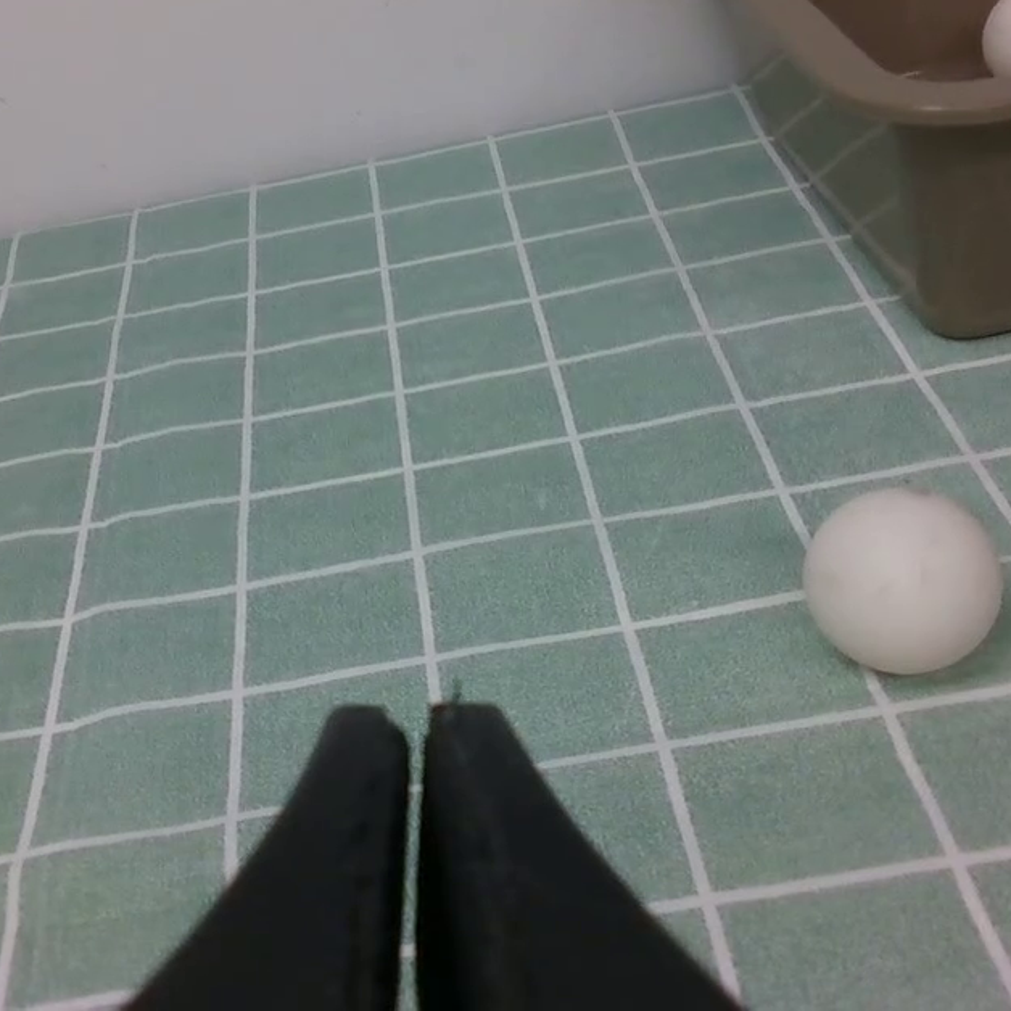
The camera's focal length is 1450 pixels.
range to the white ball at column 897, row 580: 30.3 centimeters
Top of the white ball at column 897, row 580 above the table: 3.1 centimeters
